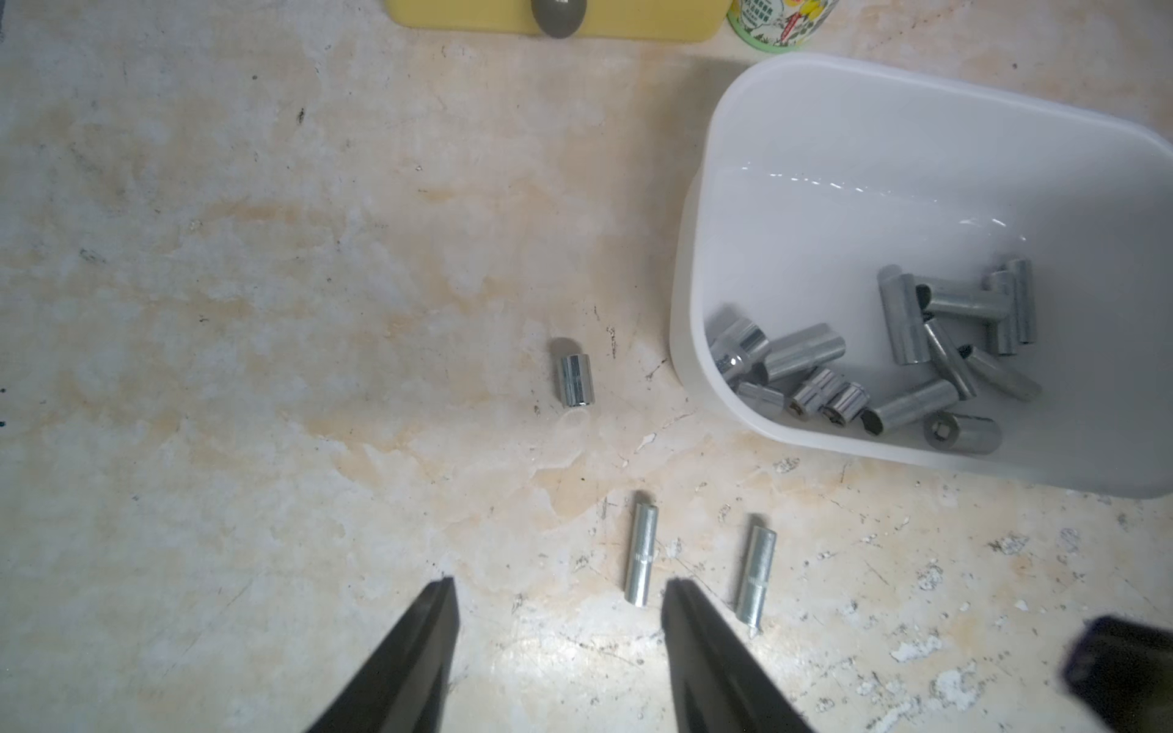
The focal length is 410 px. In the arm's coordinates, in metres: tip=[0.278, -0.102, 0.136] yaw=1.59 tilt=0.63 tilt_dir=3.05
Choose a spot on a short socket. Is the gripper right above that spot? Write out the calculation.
Short socket: pixel (576, 379)
Going straight down, the gripper lands at: (551, 509)
Gap right in the picture ≈ 0.011 m
Gap up in the picture ≈ 0.063 m
Picture right, in the arm's axes = (cos(yaw), sin(yaw)) = (cos(1.59), sin(1.59)) = (-0.019, 1.000)
Picture up, in the arm's axes = (-sin(yaw), cos(yaw)) = (-1.000, -0.019)
Move = gap right × picture right + gap up × picture up = 0.011 × (-0.019, 1.000) + 0.063 × (-1.000, -0.019) = (-0.063, 0.010) m
Goal = tip + move = (0.278, -0.102) + (-0.063, 0.010) = (0.215, -0.092) m
Distance to move = √((-0.063)² + 0.010²) = 0.064 m
Lined up (within 0.02 m)? 0.064 ≥ 0.02, so no
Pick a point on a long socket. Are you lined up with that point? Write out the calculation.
Long socket: pixel (640, 551)
Going straight down, the gripper lands at: (551, 509)
Gap right in the picture ≈ 0.046 m
Gap up in the picture ≈ -0.020 m
Picture right, in the arm's axes = (cos(yaw), sin(yaw)) = (cos(1.59), sin(1.59)) = (-0.019, 1.000)
Picture up, in the arm's axes = (-sin(yaw), cos(yaw)) = (-1.000, -0.019)
Move = gap right × picture right + gap up × picture up = 0.046 × (-0.019, 1.000) + (-0.020) × (-1.000, -0.019) = (0.019, 0.046) m
Goal = tip + move = (0.278, -0.102) + (0.019, 0.046) = (0.297, -0.056) m
Distance to move = √(0.019² + 0.046²) = 0.050 m
Lined up (within 0.02 m)? 0.050 ≥ 0.02, so no
